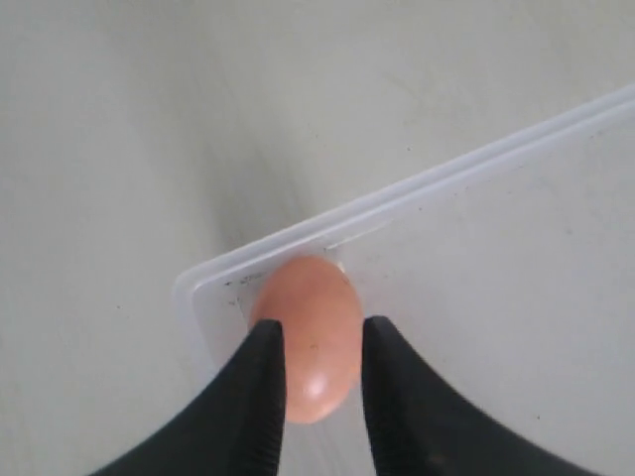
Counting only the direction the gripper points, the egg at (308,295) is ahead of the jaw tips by 4.4 centimeters.
